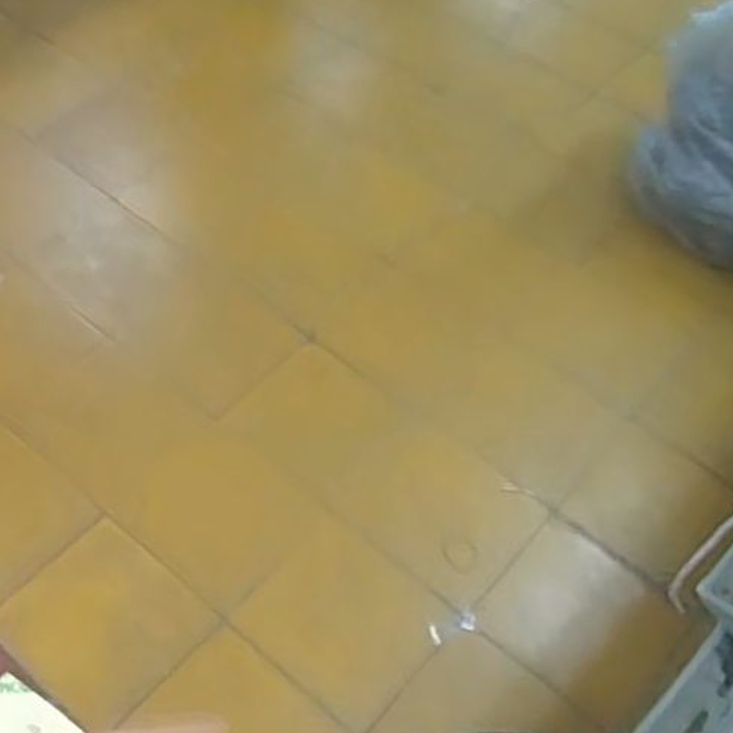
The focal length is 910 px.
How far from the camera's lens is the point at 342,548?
42.92 inches

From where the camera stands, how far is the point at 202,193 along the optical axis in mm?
1412

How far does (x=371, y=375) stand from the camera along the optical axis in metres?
1.245

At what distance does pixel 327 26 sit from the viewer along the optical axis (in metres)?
1.707

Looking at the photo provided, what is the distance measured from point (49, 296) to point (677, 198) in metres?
0.894

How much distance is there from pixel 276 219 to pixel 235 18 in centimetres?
54.8

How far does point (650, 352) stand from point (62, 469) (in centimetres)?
80.4

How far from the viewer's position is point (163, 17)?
1693mm

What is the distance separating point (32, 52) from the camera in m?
1.514

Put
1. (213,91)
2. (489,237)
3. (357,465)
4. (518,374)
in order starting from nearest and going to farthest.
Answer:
(357,465), (518,374), (489,237), (213,91)

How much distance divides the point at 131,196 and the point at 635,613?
0.900m

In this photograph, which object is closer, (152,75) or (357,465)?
(357,465)

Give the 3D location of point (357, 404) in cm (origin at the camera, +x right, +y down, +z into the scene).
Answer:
(-1.8, 5.2, 121.9)

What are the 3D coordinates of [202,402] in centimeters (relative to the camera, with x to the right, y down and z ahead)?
(-21.8, 4.8, 117.7)

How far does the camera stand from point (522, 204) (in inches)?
58.13

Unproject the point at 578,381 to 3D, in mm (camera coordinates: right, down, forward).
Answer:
(272, 24, 1287)

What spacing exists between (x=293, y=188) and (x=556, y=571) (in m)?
0.704

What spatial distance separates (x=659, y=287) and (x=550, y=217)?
19.0 cm

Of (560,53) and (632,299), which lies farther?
(560,53)

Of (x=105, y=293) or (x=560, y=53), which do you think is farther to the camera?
(x=560, y=53)

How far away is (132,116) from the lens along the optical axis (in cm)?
149.1

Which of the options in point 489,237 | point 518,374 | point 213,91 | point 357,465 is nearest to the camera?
point 357,465

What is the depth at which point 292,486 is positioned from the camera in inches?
44.50
